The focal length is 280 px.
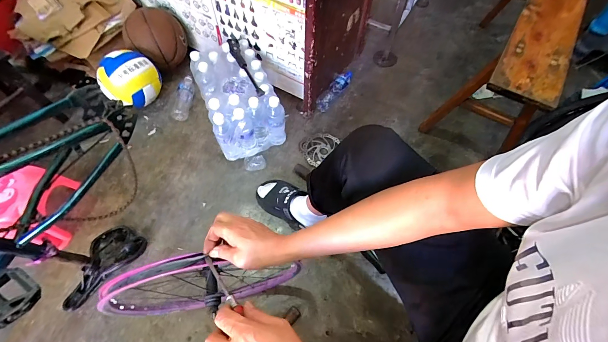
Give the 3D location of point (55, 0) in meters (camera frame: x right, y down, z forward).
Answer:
(-0.958, -0.657, 1.095)

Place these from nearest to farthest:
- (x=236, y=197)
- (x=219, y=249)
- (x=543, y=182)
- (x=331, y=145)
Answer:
1. (x=543, y=182)
2. (x=219, y=249)
3. (x=236, y=197)
4. (x=331, y=145)

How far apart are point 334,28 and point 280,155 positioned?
0.48m

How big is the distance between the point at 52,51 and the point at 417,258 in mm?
1409

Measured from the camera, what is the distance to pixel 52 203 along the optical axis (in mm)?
895

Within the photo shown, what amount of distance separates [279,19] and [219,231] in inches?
29.10

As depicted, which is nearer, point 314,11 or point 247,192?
point 314,11

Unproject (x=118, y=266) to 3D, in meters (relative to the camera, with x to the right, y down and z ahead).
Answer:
(-0.539, 0.279, 0.824)

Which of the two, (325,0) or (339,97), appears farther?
(339,97)

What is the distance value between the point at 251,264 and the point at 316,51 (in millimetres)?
705

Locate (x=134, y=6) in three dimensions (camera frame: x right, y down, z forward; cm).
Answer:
(-71.0, -69.0, 118.8)

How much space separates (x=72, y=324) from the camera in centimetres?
79.3

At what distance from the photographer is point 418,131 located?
1107mm

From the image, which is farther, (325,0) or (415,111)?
(415,111)

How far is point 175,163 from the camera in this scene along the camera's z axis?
40.63 inches

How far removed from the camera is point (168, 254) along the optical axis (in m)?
0.87

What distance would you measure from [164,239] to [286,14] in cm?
79.8

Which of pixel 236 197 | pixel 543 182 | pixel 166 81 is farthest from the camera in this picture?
pixel 166 81

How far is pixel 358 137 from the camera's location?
49.3cm

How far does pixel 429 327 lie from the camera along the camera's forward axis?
44.7cm

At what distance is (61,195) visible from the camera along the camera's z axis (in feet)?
3.00

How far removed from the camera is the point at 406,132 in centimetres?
111.2

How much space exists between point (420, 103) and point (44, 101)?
1448 mm
